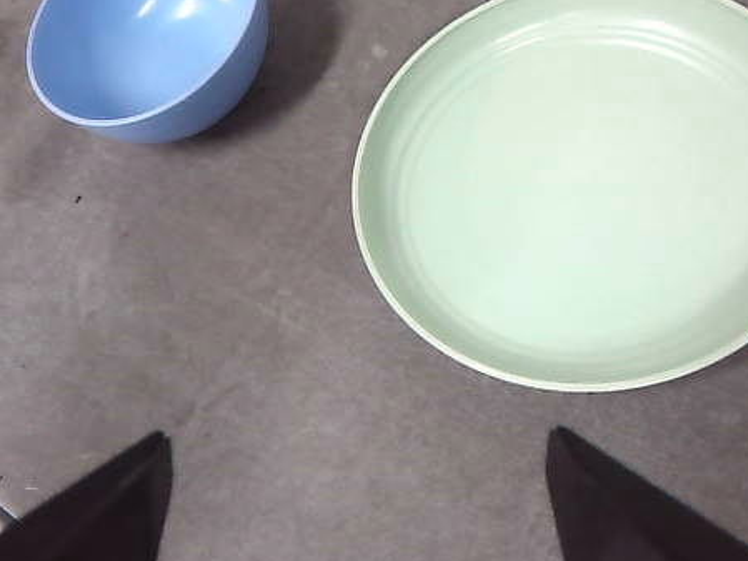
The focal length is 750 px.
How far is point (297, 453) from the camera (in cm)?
33.3
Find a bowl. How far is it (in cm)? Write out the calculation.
Position in the image: (149, 27)
Edges: (30, 27), (269, 27)
Size in the image = 269 − 30 = 239 px
Real size ≈ 13.0 cm
Distance = focal length × real size / size in the image = 750 × 13.0 / 239 = 40.8 cm
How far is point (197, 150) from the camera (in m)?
0.414
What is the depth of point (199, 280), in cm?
38.1
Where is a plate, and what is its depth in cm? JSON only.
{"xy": [598, 178], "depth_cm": 33.9}
